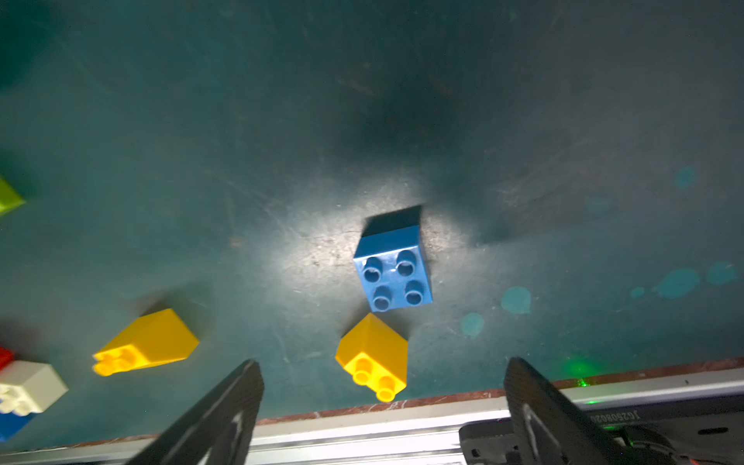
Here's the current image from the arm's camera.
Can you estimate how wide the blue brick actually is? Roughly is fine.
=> 3 cm.
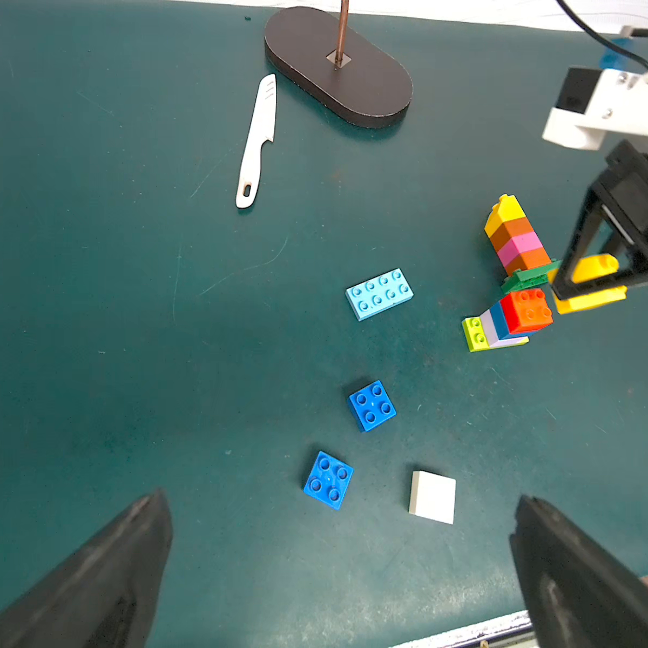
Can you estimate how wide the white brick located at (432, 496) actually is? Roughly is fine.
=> 4 cm.
